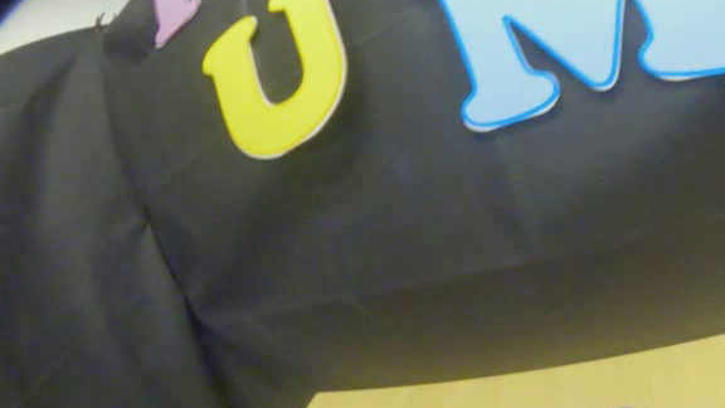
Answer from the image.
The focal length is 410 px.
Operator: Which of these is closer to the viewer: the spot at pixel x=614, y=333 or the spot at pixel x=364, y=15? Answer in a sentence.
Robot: Weighing the spot at pixel x=614, y=333 against the spot at pixel x=364, y=15 for camera distance, the nearer is the spot at pixel x=614, y=333.
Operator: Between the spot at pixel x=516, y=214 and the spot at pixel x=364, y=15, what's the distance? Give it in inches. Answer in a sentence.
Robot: As the crow flies, the spot at pixel x=516, y=214 to the spot at pixel x=364, y=15 is 13.7 inches.
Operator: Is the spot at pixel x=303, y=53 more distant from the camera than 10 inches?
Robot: yes
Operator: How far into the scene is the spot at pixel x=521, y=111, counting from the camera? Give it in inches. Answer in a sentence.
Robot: The spot at pixel x=521, y=111 appears at a camera distance of 15.5 inches.
